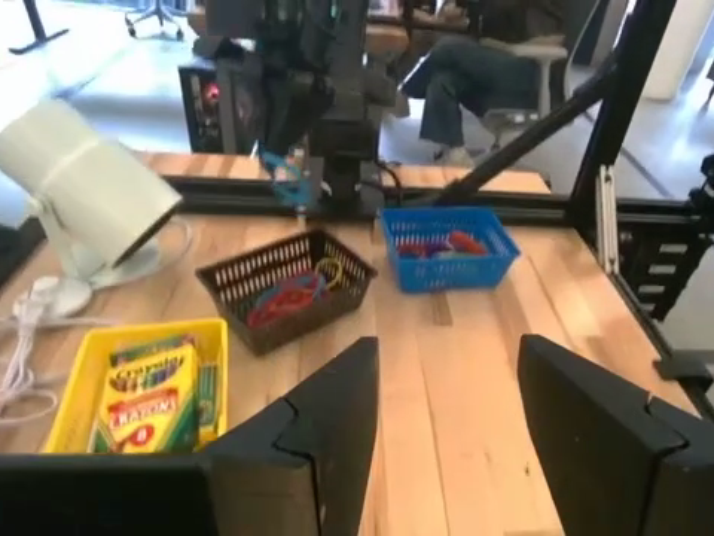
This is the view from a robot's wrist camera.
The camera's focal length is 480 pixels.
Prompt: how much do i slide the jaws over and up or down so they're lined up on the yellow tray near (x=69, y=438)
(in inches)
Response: left 10.2 inches; down 6.9 inches

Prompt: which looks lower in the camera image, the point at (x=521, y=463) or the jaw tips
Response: the point at (x=521, y=463)

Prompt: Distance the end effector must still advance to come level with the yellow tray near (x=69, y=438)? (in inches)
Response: 7.3 inches

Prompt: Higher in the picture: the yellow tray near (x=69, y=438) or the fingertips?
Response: the fingertips

